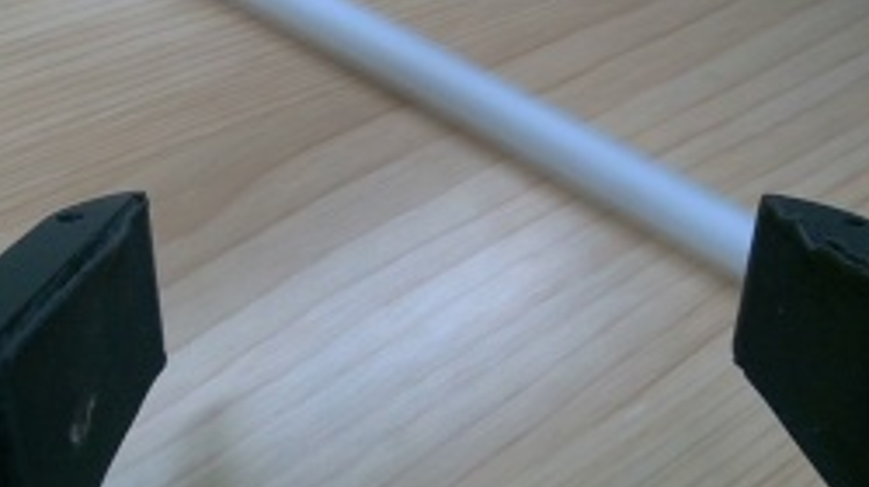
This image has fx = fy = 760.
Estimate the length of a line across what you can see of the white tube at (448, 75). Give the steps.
Real span ≈ 1.3 cm
Edges: (431, 107), (458, 58)
Span in the image = √((458 − 431)² + (107 − 58)²) = 56 px
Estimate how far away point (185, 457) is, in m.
0.126
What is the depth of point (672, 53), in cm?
18.0
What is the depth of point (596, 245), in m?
0.153
